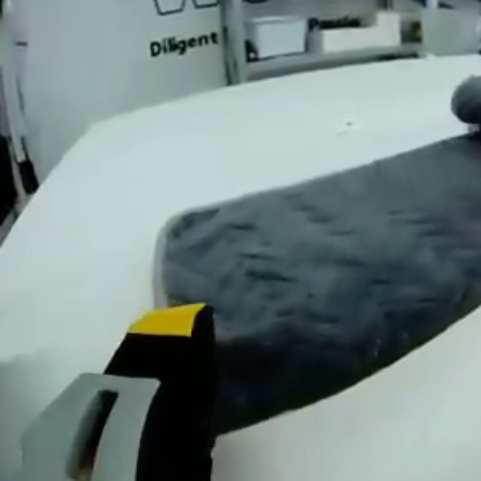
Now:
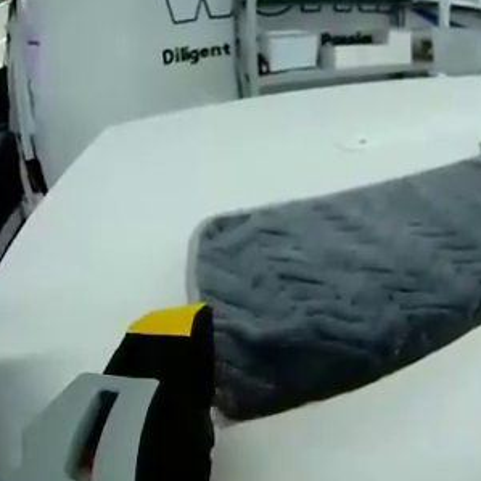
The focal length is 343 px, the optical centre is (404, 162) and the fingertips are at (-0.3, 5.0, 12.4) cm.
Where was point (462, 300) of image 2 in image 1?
[445, 291]
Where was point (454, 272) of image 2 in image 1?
[436, 261]
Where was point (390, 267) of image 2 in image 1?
[366, 260]
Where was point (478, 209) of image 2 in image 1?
[461, 193]
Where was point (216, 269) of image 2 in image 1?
[182, 269]
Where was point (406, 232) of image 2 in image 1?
[384, 220]
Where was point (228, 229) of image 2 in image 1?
[196, 225]
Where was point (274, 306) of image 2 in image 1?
[243, 307]
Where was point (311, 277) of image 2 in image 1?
[281, 274]
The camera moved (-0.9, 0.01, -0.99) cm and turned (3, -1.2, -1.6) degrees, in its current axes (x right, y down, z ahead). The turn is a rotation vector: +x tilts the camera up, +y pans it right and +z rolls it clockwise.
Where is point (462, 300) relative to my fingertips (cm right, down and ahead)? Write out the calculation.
In image 1: (445, 291)
Lens distortion: too large to triangulate
Depth by eye ≈ 16.6 cm
Right of the camera ≈ 3.0 cm
Down from the camera ≈ 7.2 cm
From the fingertips = (right, down, depth) - fingertips = (3.0, 7.2, 16.6) - (-0.3, 5.0, 12.4) = (3.3, 2.2, 4.2) cm
Is that point where the fingertips would close? no
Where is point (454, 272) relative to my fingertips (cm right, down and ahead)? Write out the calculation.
In image 1: (436, 261)
Lens distortion: too large to triangulate
Depth by eye ≈ 18.7 cm
Right of the camera ≈ 2.8 cm
Down from the camera ≈ 6.3 cm
From the fingertips = (right, down, depth) - fingertips = (2.8, 6.3, 18.7) - (-0.3, 5.0, 12.4) = (3.1, 1.3, 6.3) cm
Is that point where the fingertips would close? no
